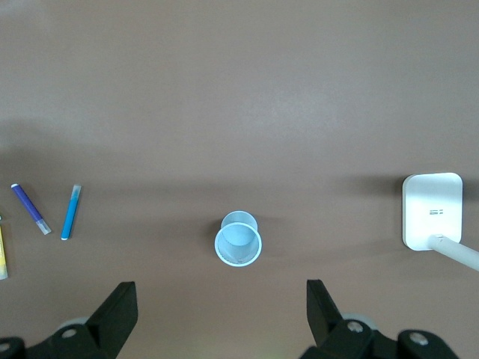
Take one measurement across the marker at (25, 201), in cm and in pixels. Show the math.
Real span ≈ 13.2 cm
Endpoints: (13, 184), (48, 233)
Apparent span = √((48 - 13)² + (233 - 184)²) = 60 px
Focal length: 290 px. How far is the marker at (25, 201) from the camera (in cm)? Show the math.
Depth = focal length · real span / apparent span = 290 · 13.2 / 60 = 63.8 cm
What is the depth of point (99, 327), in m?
0.113
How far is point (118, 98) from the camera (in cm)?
62.1
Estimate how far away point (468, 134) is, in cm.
60.8
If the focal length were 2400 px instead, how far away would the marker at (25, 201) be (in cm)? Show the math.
Depth = focal length · real span / apparent span = 2400 · 13.2 / 60 = 528.0 cm
